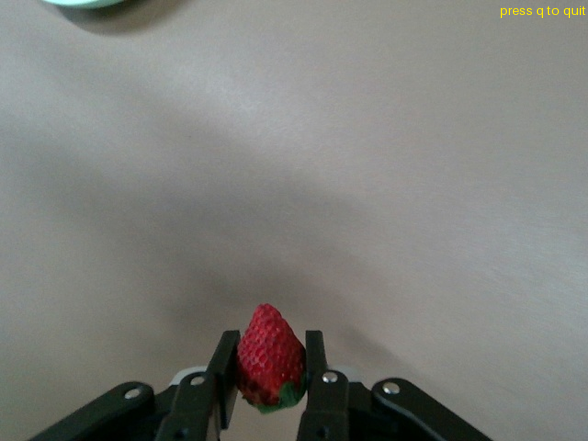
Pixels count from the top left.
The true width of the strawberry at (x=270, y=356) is 1.0 inches.
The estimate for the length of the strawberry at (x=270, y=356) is 1.6 inches.
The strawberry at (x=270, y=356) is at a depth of 5.2 inches.
